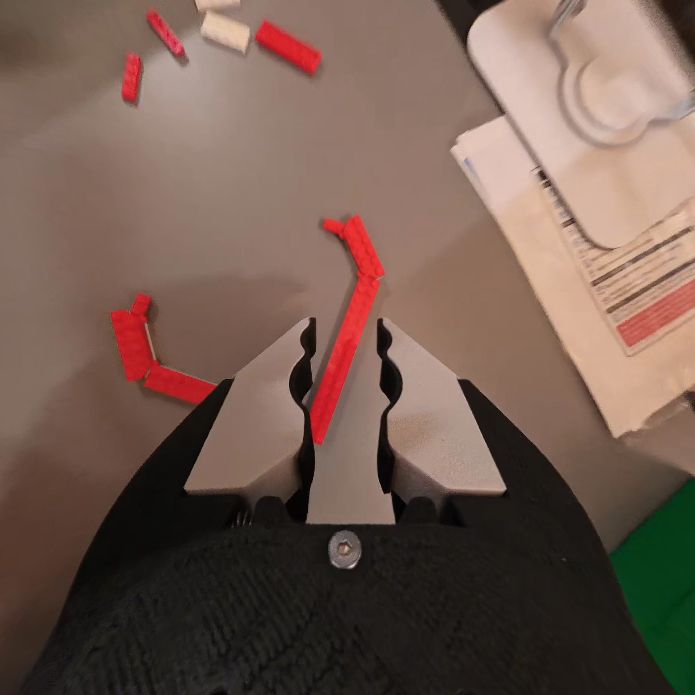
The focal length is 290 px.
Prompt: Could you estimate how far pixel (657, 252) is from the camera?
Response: 257 millimeters

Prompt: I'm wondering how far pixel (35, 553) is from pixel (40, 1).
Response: 377 millimeters

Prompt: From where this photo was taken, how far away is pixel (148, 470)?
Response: 68 millimeters

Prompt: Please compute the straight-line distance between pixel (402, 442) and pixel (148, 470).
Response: 60 millimeters

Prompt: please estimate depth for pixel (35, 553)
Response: 191 millimeters

